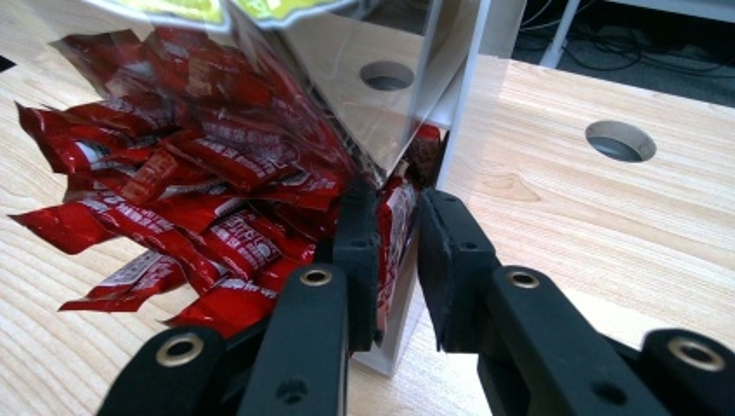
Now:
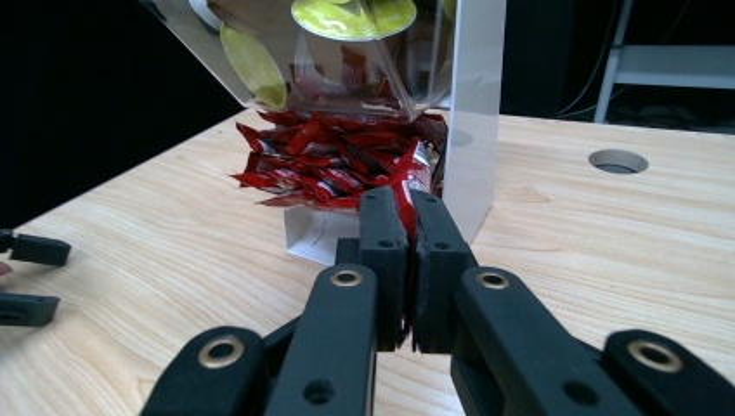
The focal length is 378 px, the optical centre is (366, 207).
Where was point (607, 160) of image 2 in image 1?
[605, 133]
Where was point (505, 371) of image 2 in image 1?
on the gripper
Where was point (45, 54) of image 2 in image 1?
out of view
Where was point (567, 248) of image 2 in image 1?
[562, 281]
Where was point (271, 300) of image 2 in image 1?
hidden
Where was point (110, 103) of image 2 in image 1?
out of view
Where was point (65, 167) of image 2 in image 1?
out of view
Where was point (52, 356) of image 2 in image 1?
out of view
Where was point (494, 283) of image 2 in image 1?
on the gripper
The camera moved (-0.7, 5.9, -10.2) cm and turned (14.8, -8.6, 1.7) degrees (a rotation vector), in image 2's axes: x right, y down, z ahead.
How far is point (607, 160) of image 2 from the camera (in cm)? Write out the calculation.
Same point in image 1: (605, 133)
Lens distortion: small
With the camera's turn undone = (605, 133) rotated by (-14.8, 8.6, -1.7) degrees = (686, 220)
Disparity in x = 686 - 607 = 79 px
Pixels from centre = 686 - 366 = 320 px
Depth = (focal length · move right - pixels from centre · move ahead) / disparity = (378 · (-0.7) - 320 · (-10.2)) / 79 = (-264.6 - (-3264)) / 79 = 2999.4 / 79 = 38.0 cm
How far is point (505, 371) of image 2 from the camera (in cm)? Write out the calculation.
Same point in image 1: it moves with the camera, so can't triangulate
Depth by eye ≈ 5.5 cm
